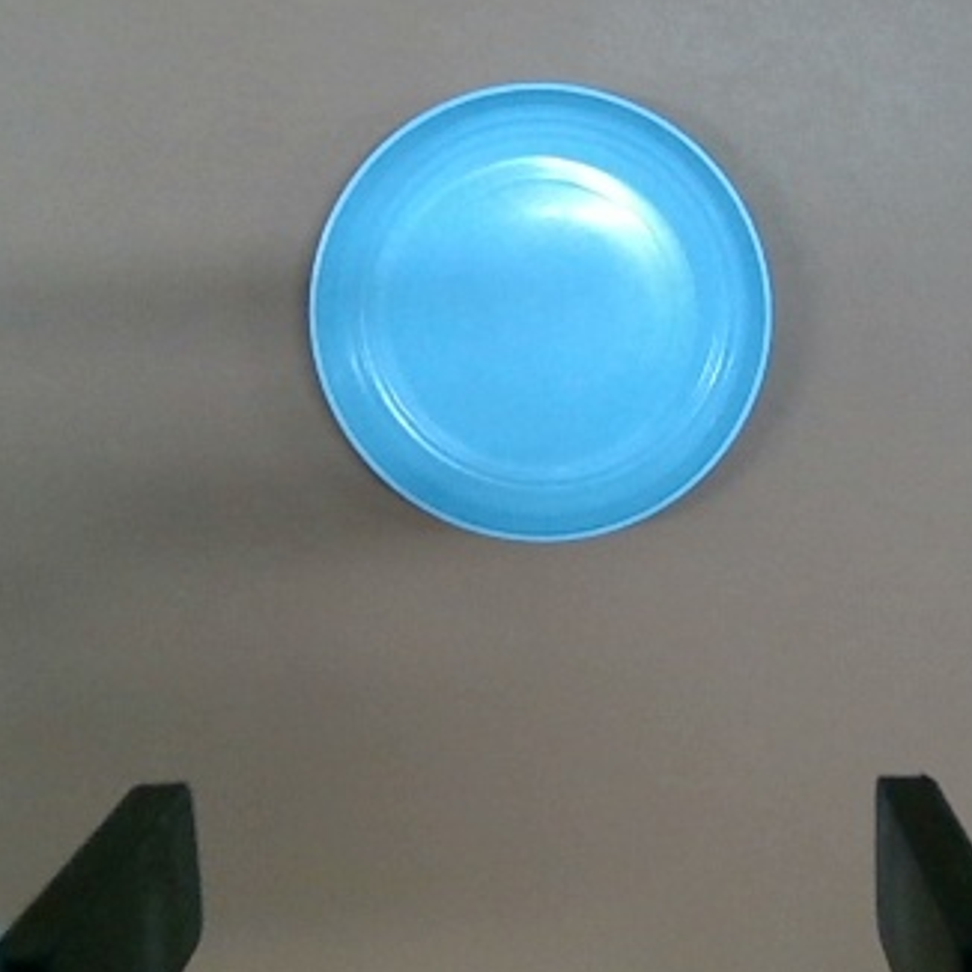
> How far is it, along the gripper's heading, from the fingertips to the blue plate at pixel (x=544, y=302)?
Something like 357 mm.
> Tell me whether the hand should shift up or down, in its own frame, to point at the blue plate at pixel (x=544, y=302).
It's up in the gripper's frame.
